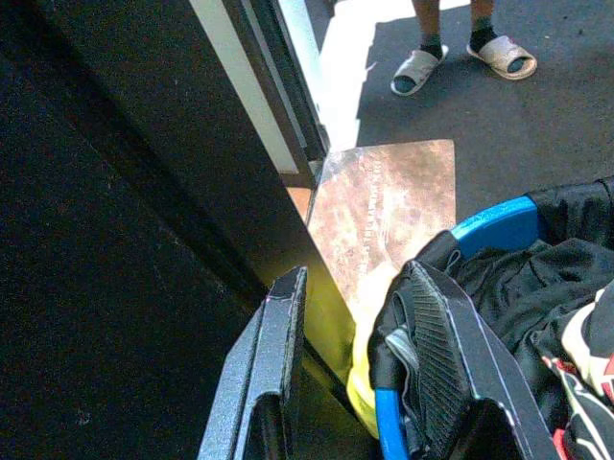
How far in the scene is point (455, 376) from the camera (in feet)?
0.24

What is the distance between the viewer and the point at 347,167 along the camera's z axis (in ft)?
3.58

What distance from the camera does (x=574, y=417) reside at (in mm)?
211

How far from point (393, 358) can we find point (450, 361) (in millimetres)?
200

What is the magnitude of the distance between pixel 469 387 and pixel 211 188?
0.19 metres

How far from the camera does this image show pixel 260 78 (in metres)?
0.86

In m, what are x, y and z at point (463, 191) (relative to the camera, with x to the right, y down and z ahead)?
(0.364, -0.102, 0.940)

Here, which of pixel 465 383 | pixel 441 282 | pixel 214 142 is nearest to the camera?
pixel 465 383

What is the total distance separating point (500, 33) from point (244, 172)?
51.50 inches

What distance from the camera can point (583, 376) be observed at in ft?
0.75

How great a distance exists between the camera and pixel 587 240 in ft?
1.01

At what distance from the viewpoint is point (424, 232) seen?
910 mm

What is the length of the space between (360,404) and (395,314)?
25.7cm

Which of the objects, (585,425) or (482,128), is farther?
(482,128)

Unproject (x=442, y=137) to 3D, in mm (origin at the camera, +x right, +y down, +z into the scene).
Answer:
(353, -259, 1055)

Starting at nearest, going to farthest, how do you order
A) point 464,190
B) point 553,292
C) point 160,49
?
point 160,49 → point 553,292 → point 464,190

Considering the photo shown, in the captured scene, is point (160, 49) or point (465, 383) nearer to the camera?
point (465, 383)

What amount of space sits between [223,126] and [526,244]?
0.27 meters

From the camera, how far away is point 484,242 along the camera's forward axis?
329 mm

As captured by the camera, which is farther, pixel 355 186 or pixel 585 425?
pixel 355 186

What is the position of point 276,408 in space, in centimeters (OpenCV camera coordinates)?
(-0.6, 3.1, 6.9)

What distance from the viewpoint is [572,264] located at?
0.975 feet

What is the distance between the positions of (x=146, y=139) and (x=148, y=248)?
0.190ft
